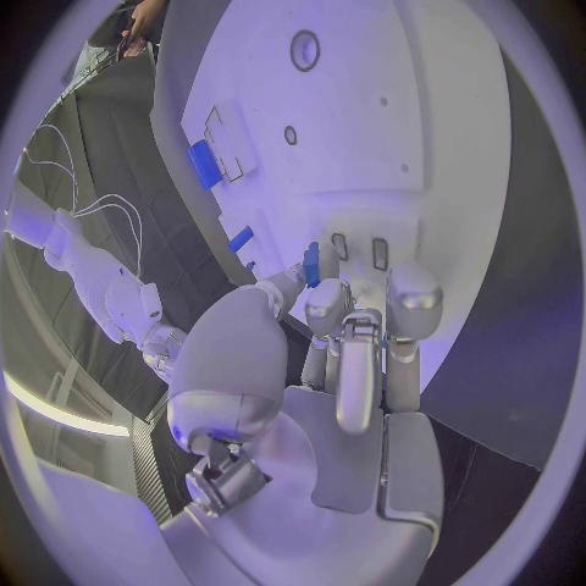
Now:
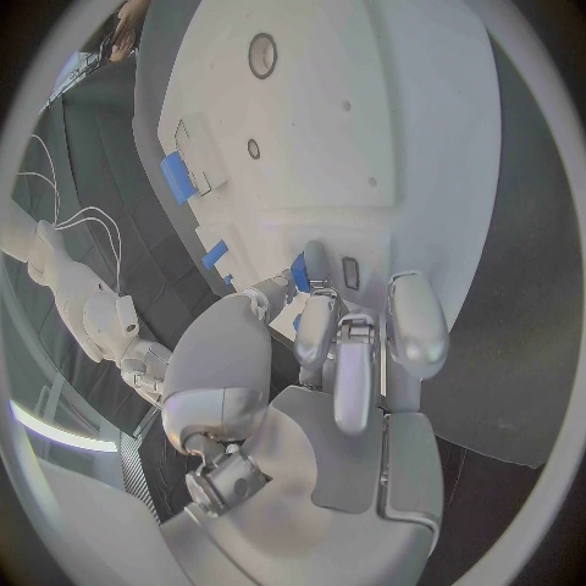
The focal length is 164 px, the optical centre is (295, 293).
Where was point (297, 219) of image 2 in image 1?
[329, 202]
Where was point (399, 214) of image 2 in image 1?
[426, 199]
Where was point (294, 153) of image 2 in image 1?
[332, 140]
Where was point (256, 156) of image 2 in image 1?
[293, 143]
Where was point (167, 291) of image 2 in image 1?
[184, 280]
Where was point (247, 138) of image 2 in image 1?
[284, 125]
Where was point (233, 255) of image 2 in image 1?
[259, 241]
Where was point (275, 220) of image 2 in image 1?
[307, 204]
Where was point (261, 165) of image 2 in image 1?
[297, 151]
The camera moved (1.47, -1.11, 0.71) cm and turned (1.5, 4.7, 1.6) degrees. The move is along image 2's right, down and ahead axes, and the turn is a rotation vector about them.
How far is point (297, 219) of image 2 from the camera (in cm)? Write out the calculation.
Match in image 1: (329, 202)
Lens distortion: too large to triangulate
Estimated depth ≈ 12.2 cm
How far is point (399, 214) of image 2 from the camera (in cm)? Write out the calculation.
Match in image 1: (426, 199)
Lens distortion: too large to triangulate
Estimated depth ≈ 7.4 cm
